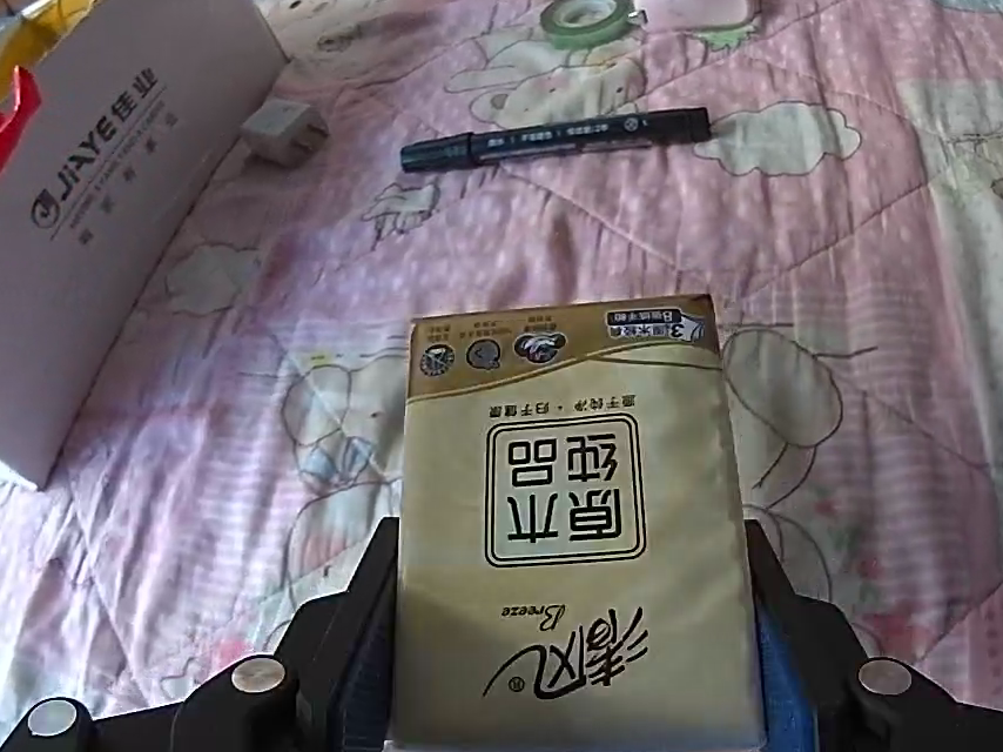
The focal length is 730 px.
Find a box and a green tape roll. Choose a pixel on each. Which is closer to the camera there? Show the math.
Box: pixel (576, 611), depth ≈ 9.4 cm
Green tape roll: pixel (588, 18), depth ≈ 36.0 cm
Comparison: 9.4 < 36.0
Closer: box
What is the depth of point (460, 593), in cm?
9.6
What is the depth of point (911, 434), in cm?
19.0
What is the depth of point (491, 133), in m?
0.302
